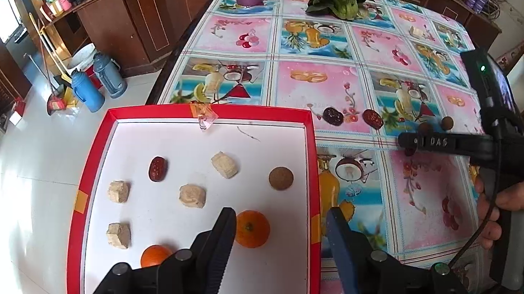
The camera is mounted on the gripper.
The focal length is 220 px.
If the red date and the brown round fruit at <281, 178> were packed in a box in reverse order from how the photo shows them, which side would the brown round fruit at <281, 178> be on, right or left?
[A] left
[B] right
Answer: [A] left
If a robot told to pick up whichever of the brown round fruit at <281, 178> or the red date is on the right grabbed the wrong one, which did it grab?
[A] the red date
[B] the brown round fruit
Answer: [A] the red date
